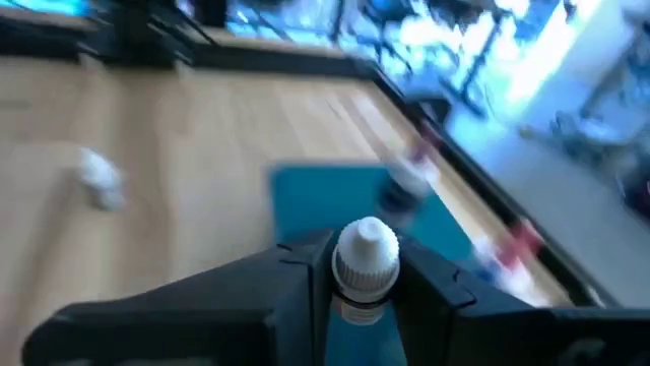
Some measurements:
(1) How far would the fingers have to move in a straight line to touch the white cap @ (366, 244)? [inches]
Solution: 1.2
